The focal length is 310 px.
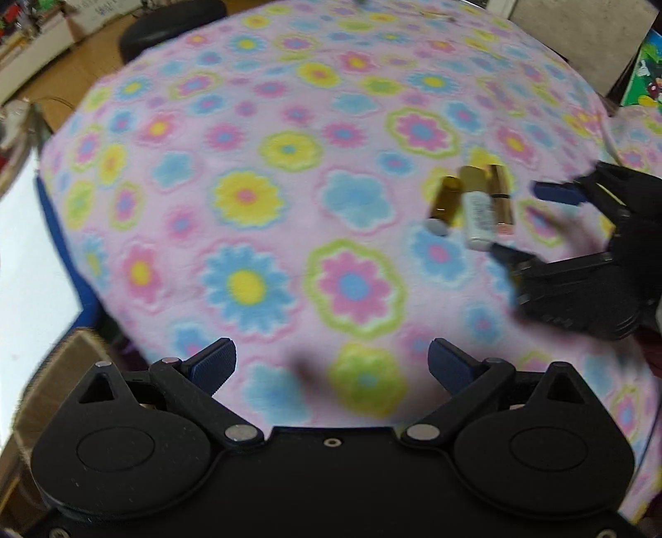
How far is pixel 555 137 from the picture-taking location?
31.5cm

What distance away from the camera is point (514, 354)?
0.693 ft

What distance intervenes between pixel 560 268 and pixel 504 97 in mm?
308

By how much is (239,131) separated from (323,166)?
0.097 m

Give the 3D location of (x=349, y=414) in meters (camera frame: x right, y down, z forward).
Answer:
(0.011, 0.100, 0.199)

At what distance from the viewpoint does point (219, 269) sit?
22.4cm

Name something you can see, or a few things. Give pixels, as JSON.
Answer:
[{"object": "white tabletop", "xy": [25, 248]}, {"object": "tan fabric-lined basket", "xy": [62, 372]}, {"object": "dark round stool", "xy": [165, 20]}]

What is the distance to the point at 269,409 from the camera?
20.2 centimetres

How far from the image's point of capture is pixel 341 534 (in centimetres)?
3.5

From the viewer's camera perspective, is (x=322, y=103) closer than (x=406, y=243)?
No

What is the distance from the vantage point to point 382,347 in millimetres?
214

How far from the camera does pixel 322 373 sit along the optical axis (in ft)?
0.680

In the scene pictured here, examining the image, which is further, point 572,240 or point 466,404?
point 572,240

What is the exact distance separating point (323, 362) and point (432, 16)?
0.659 meters

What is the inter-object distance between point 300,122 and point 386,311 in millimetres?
203

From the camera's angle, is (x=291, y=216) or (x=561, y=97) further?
(x=561, y=97)

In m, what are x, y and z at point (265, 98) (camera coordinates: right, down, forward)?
(-0.075, -0.190, 0.297)

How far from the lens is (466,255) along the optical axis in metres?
0.242
